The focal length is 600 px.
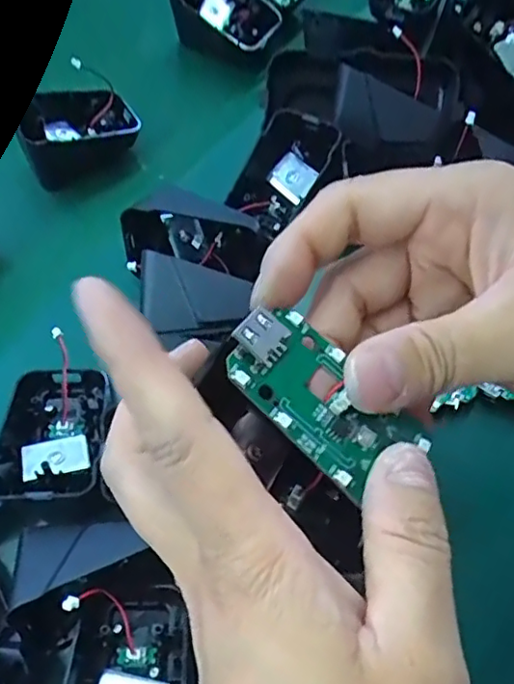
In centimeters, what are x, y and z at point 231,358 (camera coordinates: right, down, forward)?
(-0.7, 0.5, 15.9)

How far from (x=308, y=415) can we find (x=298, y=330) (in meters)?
0.03

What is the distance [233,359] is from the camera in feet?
0.52

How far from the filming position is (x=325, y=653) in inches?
4.52

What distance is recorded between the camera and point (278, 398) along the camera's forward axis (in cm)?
16.0

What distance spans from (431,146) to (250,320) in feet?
0.76

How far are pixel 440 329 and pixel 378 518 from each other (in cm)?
5.2

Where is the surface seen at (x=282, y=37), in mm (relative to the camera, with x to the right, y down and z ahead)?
(17, -201, 429)

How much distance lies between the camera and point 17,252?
36.1cm

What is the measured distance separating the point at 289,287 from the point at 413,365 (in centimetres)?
4.0

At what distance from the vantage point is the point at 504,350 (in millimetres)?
154

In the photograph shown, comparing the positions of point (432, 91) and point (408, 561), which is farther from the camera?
point (432, 91)

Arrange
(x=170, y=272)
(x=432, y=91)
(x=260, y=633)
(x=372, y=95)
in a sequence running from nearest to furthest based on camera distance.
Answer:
(x=260, y=633) → (x=170, y=272) → (x=372, y=95) → (x=432, y=91)

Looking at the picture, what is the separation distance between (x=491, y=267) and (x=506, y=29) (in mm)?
251

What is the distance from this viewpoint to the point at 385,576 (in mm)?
130

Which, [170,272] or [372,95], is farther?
[372,95]

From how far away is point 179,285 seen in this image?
0.28 m

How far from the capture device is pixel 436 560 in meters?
0.13

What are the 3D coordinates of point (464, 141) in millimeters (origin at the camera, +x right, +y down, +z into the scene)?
(106, -102, 323)

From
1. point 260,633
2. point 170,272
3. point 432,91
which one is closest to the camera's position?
point 260,633

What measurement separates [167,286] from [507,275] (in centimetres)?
16.3

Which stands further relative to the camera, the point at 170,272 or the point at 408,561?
the point at 170,272

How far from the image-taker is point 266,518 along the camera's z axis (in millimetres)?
130
